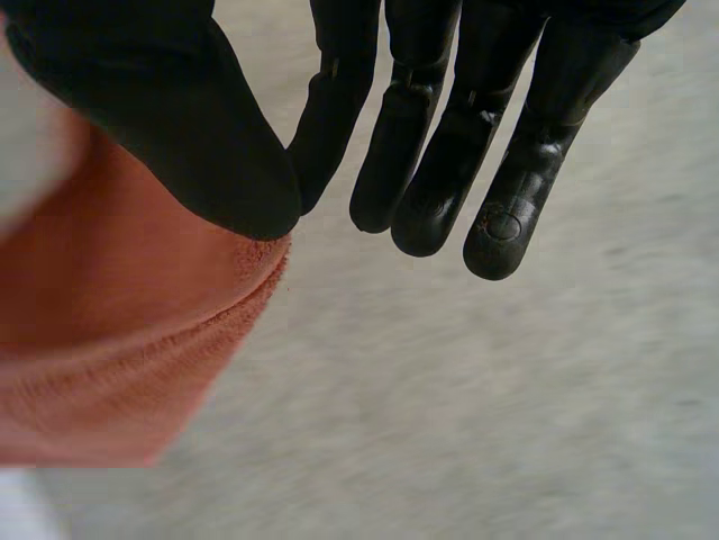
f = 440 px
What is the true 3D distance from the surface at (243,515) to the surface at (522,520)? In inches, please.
Just about 14.7 inches.
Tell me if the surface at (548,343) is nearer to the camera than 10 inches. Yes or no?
no
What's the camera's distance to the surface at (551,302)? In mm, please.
I'd say 618 millimeters.
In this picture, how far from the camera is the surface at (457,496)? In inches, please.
It's roughly 23.3 inches from the lens.
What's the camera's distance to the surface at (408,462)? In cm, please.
Roughly 59.1 centimeters.
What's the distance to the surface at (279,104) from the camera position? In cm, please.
62.5 centimeters.
